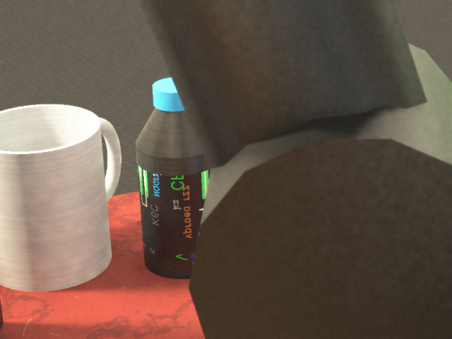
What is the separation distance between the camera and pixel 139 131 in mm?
2907

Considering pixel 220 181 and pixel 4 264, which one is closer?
pixel 220 181

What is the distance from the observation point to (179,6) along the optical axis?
1.194 feet

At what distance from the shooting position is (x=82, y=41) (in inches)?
142.47

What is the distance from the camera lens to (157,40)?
1.277ft

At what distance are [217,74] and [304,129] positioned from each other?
0.034m

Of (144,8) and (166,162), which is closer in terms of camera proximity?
(144,8)

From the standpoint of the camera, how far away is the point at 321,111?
0.369m

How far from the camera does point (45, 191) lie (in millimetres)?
742

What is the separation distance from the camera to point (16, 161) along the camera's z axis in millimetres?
733

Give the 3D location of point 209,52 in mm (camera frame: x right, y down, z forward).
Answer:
(-5, -38, 367)

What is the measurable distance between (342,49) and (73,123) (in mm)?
466

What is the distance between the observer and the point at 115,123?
116.47 inches

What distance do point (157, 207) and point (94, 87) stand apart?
248.8cm

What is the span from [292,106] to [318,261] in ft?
0.167

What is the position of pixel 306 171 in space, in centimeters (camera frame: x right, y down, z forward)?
(2.5, 0.1, 35.8)

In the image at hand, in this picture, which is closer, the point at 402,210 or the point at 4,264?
the point at 402,210
